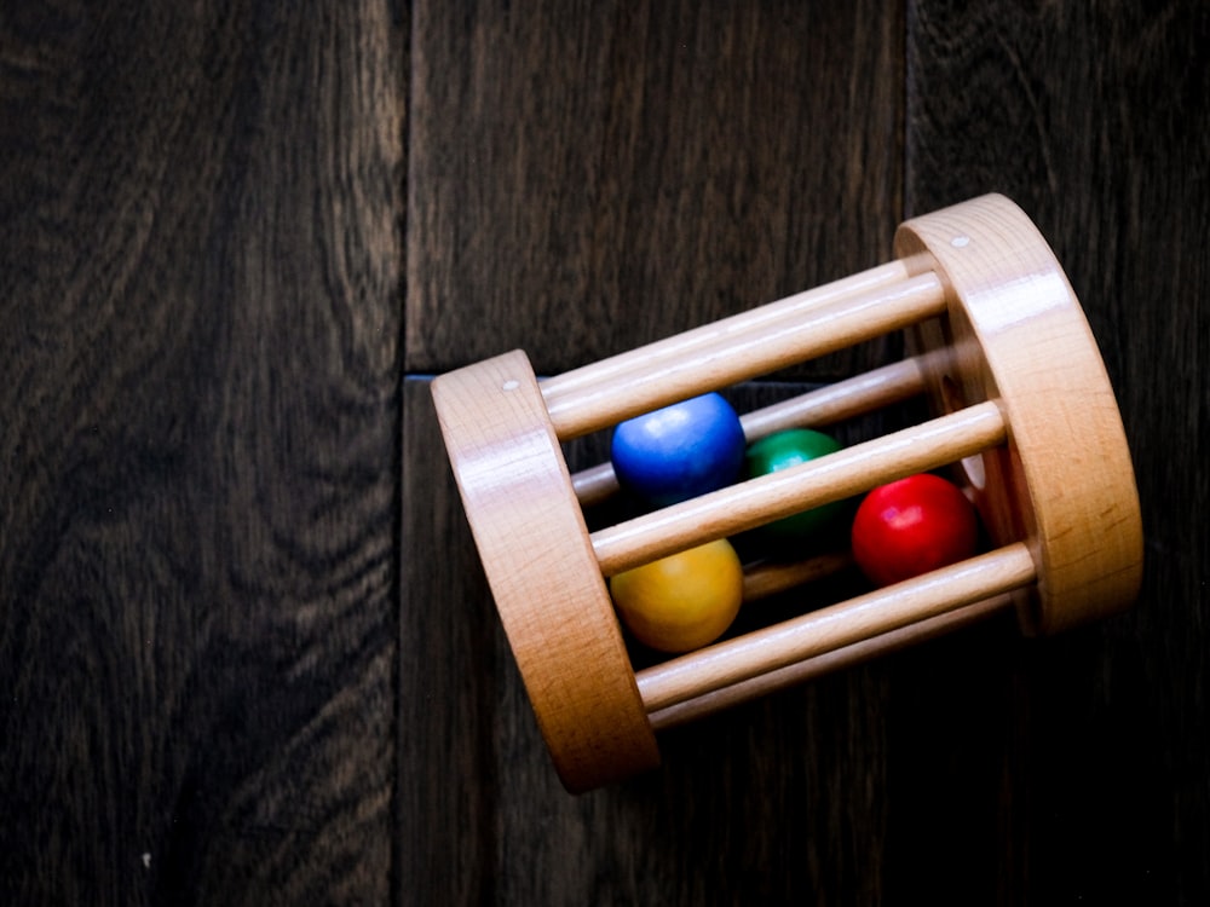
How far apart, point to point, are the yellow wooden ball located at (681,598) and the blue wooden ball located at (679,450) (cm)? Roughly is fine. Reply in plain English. Measured in 3D, the distance from the yellow wooden ball located at (681,598) to the blue wooden ball located at (679,450) is 3 cm.
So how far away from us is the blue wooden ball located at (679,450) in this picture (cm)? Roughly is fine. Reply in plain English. The depth at the blue wooden ball located at (679,450) is 34 cm.
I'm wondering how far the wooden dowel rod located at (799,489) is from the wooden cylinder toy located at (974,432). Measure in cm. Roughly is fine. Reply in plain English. The wooden cylinder toy located at (974,432) and the wooden dowel rod located at (799,489) are 3 cm apart.
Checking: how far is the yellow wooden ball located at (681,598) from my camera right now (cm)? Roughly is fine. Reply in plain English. The yellow wooden ball located at (681,598) appears at a camera distance of 33 cm.
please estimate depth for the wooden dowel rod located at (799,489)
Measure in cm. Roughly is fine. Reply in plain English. The camera is separated from the wooden dowel rod located at (799,489) by 31 cm.
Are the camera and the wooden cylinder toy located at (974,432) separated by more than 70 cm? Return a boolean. False
